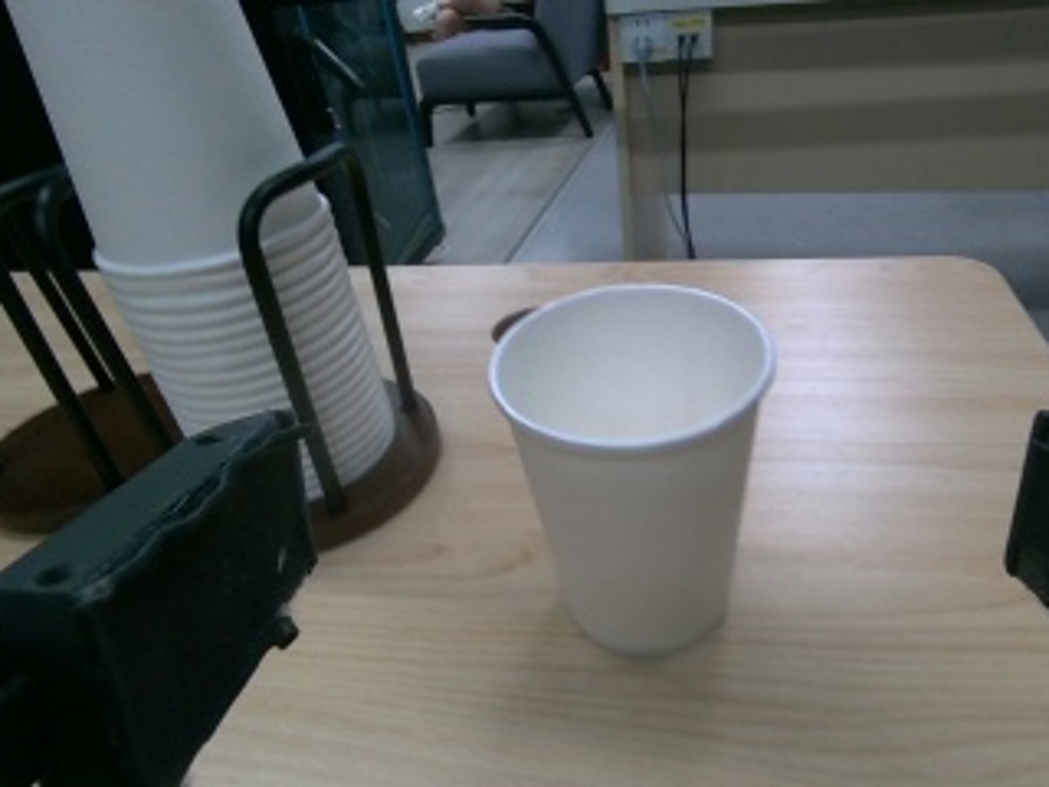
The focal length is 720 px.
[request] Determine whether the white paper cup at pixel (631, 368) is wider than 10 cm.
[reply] no
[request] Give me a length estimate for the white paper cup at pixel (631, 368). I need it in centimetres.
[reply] 10.5 cm
